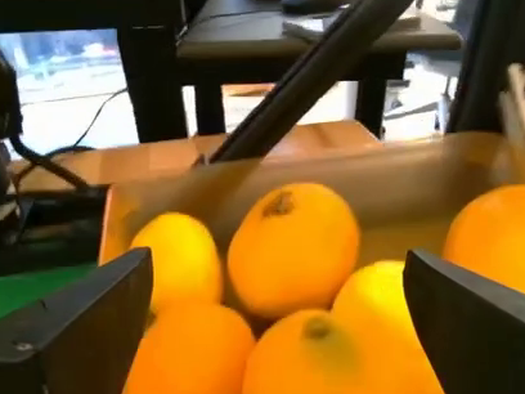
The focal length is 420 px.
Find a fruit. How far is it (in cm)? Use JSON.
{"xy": [294, 247], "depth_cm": 19.8}
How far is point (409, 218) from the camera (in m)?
0.283
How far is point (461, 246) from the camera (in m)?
0.205
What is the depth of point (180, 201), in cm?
25.3
